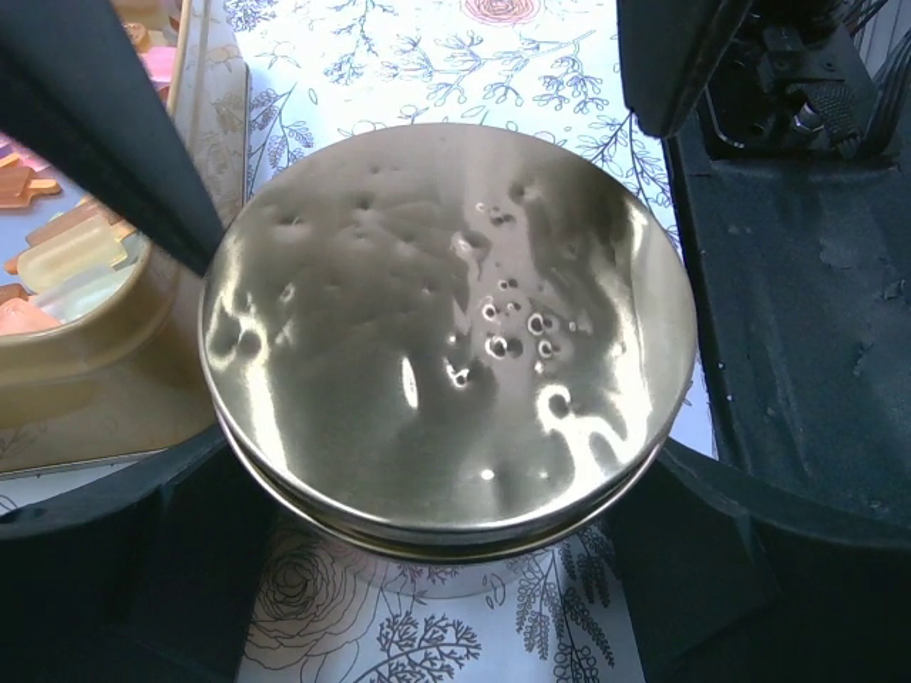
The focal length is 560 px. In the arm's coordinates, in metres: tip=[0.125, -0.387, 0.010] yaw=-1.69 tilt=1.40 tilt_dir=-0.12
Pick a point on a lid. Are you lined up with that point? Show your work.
Lid: pixel (447, 319)
Going straight down, the gripper lands at: (439, 414)
Offset right in the image: about 0.000 m
Offset up in the image: about -0.012 m (as if seen from straight overhead; perspective puts the point's pixel above the landing spot)
Image right, in the arm's axes = (cos(yaw), sin(yaw)) = (cos(-1.69), sin(-1.69)) = (-0.119, -0.993)
Image up, in the arm's axes = (-sin(yaw), cos(yaw)) = (0.993, -0.119)
Move = offset right * image right + offset up * image up = 0.000 * (-0.119, -0.993) + (-0.012) * (0.993, -0.119) = (-0.012, 0.001) m
Target = tip + move = (0.125, -0.387) + (-0.012, 0.001) = (0.113, -0.386) m
Distance to move = sqrt((-0.012)^2 + 0.001^2) = 0.012 m
Lined up (within 0.02 m)? 0.012 < 0.02, so yes
